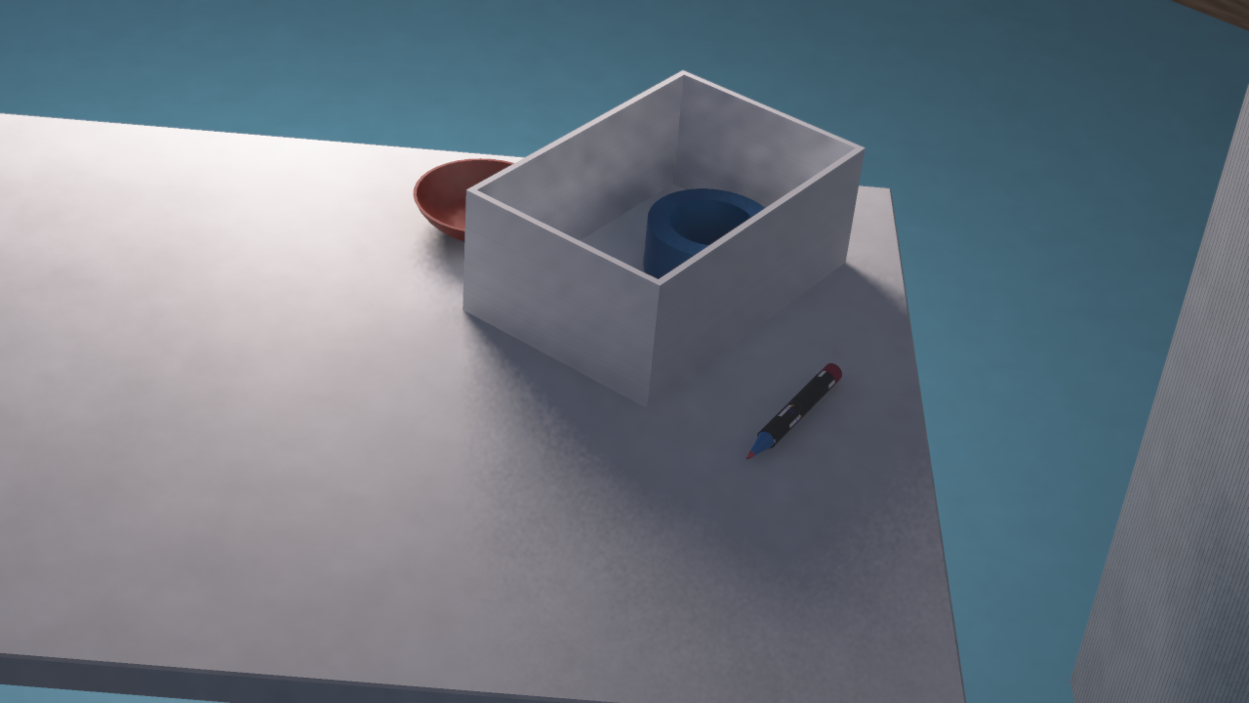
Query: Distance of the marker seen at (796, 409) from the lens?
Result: around 1.54 m
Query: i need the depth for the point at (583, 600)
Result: around 1.36 m
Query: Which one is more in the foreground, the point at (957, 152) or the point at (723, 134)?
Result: the point at (723, 134)
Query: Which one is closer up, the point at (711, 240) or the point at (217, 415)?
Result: the point at (217, 415)
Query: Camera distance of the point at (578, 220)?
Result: around 1.72 m
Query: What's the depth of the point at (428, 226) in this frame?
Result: around 1.74 m
